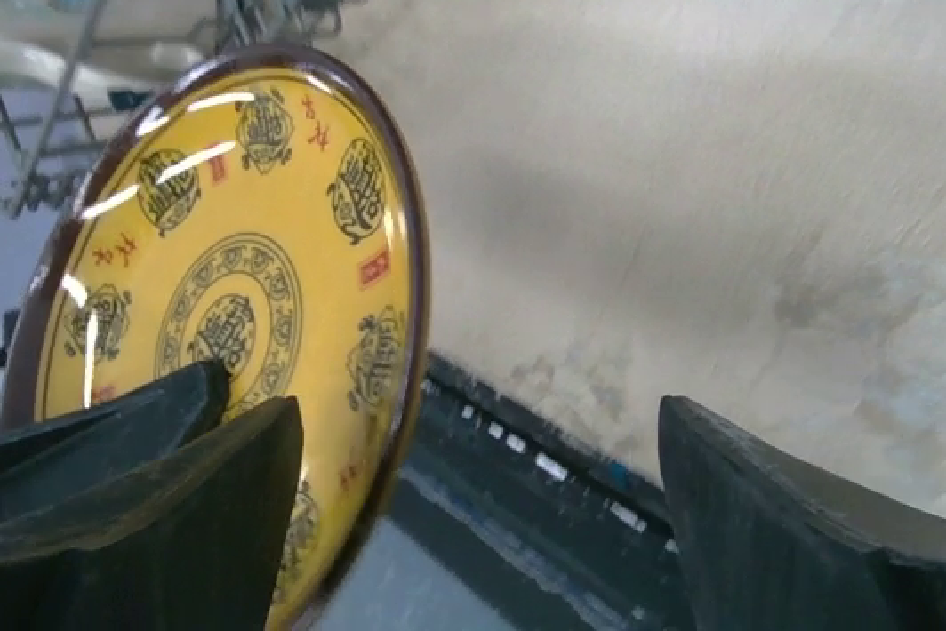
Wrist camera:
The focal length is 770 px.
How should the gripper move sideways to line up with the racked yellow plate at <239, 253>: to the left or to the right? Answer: Left
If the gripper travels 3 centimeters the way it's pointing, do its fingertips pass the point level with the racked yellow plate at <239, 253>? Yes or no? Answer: No
